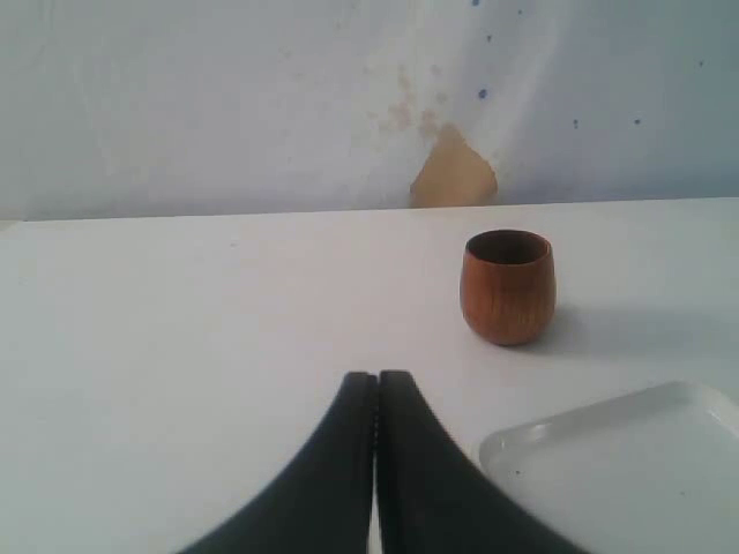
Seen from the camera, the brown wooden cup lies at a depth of 16 inches.
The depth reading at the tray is 13 inches.
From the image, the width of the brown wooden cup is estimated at 3 inches.
